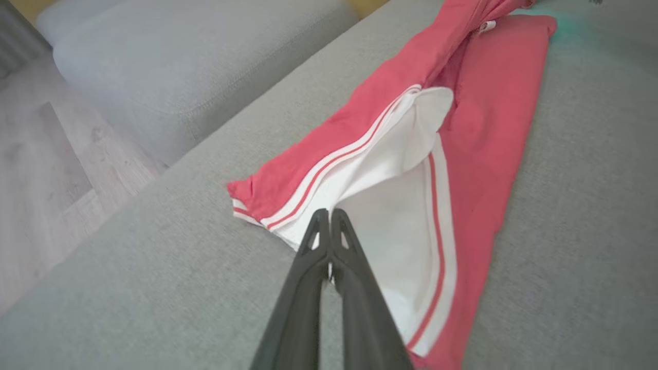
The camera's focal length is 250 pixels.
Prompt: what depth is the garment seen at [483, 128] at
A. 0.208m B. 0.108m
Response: A. 0.208m

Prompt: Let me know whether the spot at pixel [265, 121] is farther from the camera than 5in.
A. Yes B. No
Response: A. Yes

